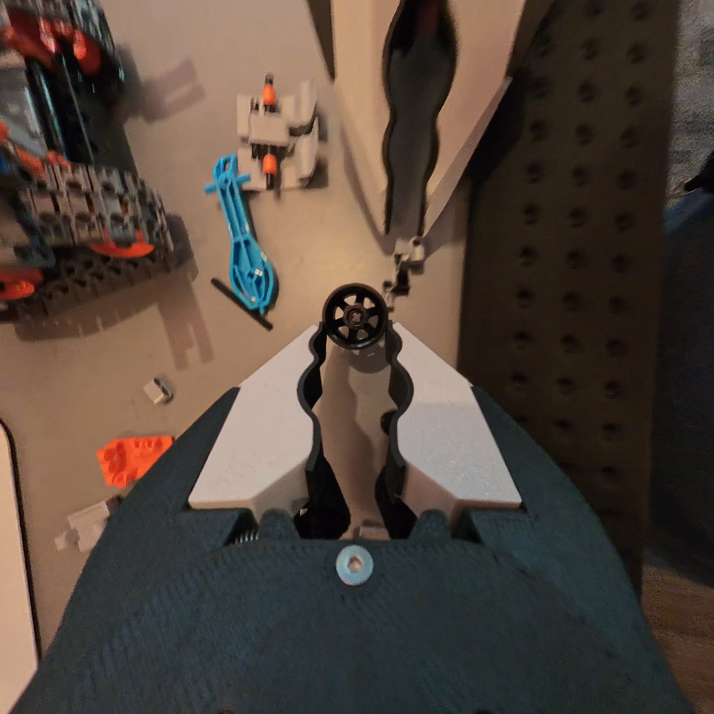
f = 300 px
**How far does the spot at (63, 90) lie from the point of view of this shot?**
6.2 inches.

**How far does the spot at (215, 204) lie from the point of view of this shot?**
7.4 inches.

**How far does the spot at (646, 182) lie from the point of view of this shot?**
6.0 inches.

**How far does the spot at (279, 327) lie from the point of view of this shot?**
7.3 inches.

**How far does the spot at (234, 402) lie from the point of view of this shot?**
3.4 inches.

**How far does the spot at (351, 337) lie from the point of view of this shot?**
5.7 inches.

